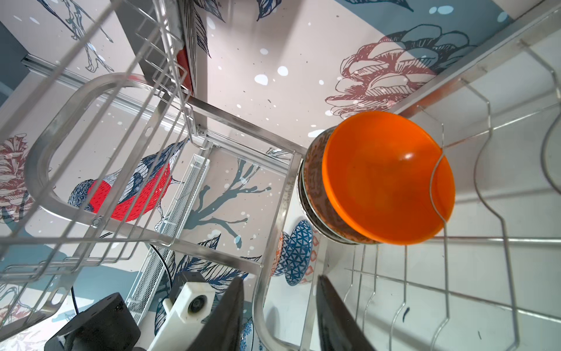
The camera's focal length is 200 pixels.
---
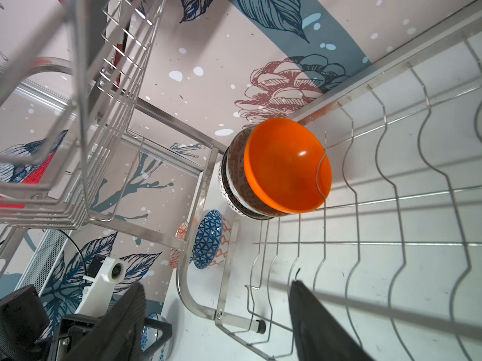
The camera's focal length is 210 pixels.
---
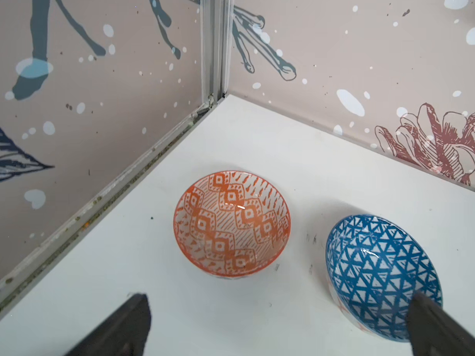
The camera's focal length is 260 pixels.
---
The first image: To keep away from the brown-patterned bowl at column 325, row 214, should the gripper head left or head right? Left
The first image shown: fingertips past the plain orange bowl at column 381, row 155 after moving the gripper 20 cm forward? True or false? True
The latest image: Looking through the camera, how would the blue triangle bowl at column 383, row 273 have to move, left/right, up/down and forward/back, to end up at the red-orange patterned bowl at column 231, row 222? Left: 17.5 cm, up: 5.3 cm and forward: 1.1 cm
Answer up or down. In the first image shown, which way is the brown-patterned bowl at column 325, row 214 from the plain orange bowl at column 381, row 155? Down
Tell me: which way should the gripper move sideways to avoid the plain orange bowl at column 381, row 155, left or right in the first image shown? Left
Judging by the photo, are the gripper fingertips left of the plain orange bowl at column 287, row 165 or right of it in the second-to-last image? Left
